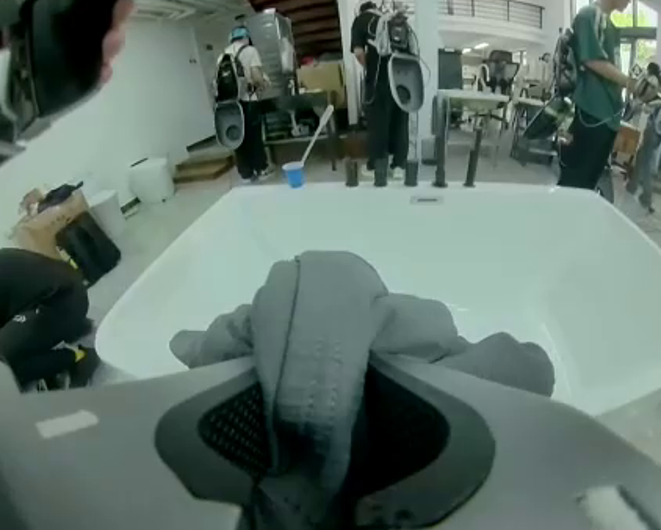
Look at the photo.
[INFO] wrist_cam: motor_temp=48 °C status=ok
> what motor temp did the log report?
48 °C
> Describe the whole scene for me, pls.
A gripper is holding a grey cloth over a white bathtub. Behind the tub, several people, some wearing backpacks, are standing at tables and equipment in a bright indoor space. On the left, someone in dark clothes is crouched near a cardboard box and a black bag.
> So how far away from us is the bathtub located at (498, 256) in this picture? Measure in meters.
0.72
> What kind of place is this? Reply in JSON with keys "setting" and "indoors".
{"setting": "busy open workspace", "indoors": true}
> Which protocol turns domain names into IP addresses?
DNS
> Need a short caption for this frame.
A gripper holds a grey cloth over a white bathtub in a busy workspace.
